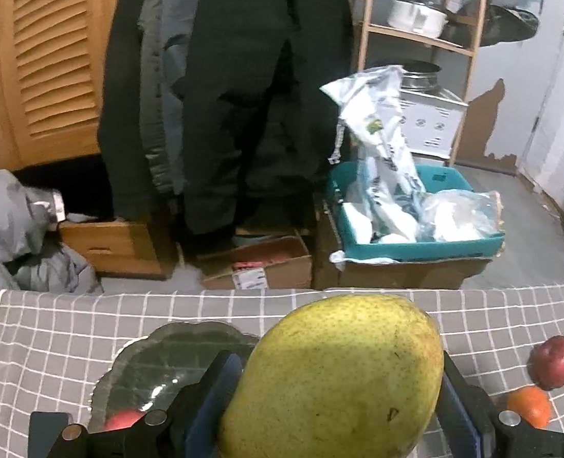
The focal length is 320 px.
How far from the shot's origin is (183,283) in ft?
2.913

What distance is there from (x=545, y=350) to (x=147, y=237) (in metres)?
0.873

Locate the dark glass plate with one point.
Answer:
(168, 350)

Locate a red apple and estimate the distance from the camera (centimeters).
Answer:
(552, 361), 27.0 centimeters

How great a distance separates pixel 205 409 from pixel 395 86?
0.650 meters

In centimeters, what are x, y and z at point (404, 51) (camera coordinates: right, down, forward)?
(36.6, -59.1, 85.2)

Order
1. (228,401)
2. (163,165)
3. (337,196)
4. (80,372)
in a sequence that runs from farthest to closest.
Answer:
(337,196)
(163,165)
(80,372)
(228,401)

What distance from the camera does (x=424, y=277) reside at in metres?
0.580

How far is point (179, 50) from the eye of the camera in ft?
1.443

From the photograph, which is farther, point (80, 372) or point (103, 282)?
point (103, 282)

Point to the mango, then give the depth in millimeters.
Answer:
[332, 396], 64 millimeters

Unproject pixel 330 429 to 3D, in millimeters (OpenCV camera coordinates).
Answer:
(10, 45, 60)

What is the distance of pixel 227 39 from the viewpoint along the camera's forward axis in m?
0.422

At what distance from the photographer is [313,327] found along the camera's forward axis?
0.256 feet

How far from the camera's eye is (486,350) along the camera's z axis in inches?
13.43

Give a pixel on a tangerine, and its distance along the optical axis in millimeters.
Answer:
(528, 406), 229 millimeters

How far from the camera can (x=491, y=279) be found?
0.925 metres

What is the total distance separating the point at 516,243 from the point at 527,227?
199 mm

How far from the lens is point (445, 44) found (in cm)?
59.6

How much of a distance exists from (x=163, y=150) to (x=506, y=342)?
2.115 ft

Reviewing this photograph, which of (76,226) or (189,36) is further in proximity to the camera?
(76,226)
